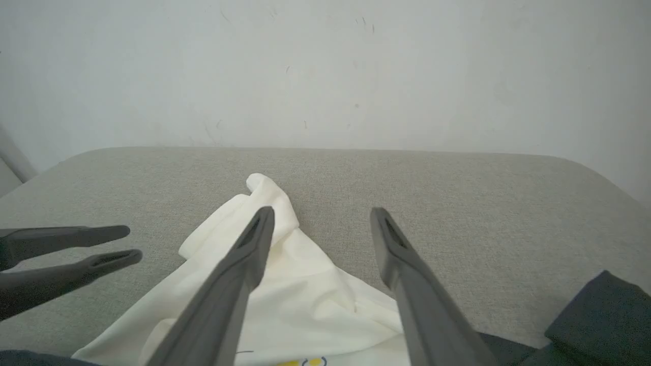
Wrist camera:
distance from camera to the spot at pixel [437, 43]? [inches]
19.0 inches

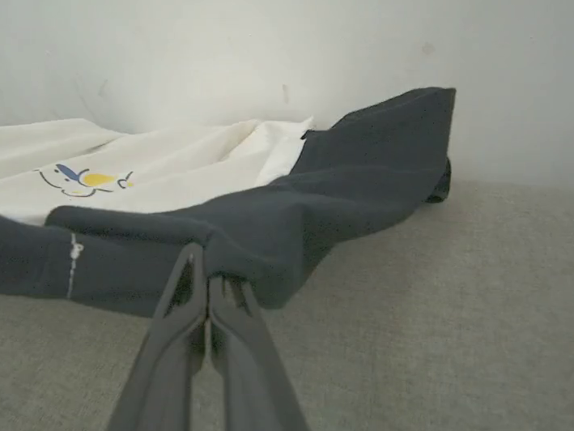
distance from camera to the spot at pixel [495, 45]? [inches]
14.0 inches

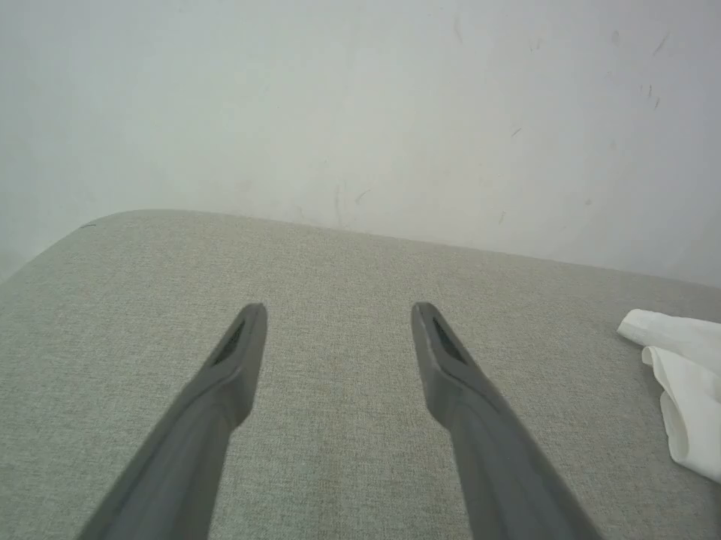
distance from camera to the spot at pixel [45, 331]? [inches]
9.8 inches

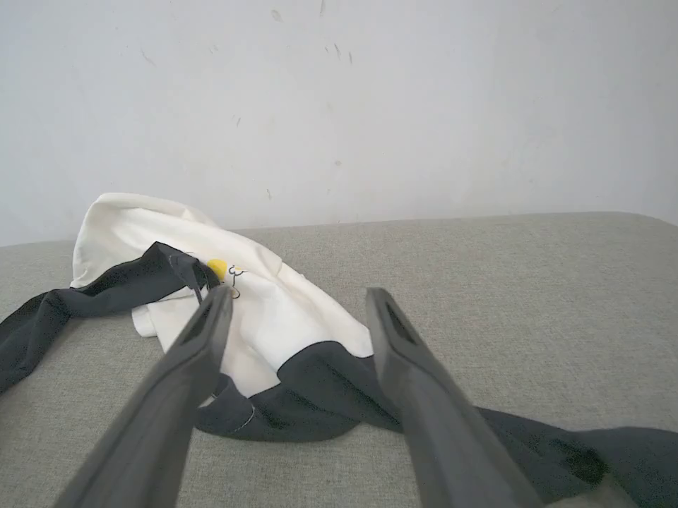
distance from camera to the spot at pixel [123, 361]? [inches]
10.6 inches

